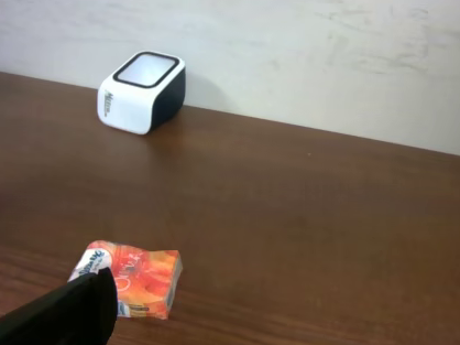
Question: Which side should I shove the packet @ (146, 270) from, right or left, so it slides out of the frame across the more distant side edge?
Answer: Left

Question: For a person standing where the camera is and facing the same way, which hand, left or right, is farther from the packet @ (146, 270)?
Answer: Right

